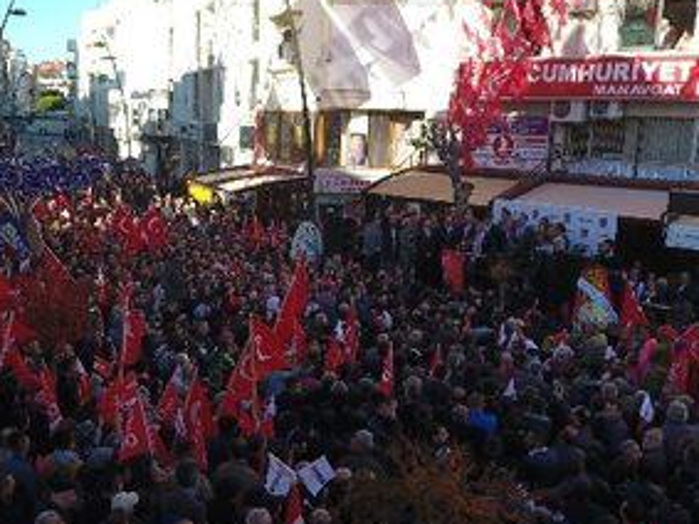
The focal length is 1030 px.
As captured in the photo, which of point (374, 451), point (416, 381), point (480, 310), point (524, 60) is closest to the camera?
point (374, 451)

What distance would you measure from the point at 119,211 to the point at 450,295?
7.37 m

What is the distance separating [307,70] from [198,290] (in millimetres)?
17997

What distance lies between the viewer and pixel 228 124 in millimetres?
42826

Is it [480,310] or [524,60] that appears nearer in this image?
[480,310]

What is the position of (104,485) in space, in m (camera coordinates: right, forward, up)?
(-1.96, 8.02, -1.80)

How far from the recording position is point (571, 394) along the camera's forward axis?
1141 cm

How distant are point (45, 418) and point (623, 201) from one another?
15831 mm

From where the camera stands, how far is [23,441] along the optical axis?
8398 mm

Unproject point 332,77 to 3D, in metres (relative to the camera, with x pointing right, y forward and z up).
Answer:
(-0.59, 32.14, 5.61)

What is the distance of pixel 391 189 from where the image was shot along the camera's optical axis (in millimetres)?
28724

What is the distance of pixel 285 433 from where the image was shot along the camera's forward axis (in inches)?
408

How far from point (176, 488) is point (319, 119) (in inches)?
1030

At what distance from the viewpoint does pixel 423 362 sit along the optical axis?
1302 cm

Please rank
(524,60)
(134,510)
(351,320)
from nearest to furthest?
(134,510), (351,320), (524,60)

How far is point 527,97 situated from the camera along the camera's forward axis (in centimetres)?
2630

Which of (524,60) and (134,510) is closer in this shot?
(134,510)

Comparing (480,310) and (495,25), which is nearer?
(480,310)

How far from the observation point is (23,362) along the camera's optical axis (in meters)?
10.6

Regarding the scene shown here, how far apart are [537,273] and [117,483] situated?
1328 centimetres

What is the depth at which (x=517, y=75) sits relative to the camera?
26.5 meters

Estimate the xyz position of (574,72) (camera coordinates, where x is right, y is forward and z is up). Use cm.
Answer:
(515, 2502, 435)

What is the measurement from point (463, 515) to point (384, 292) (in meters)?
8.86
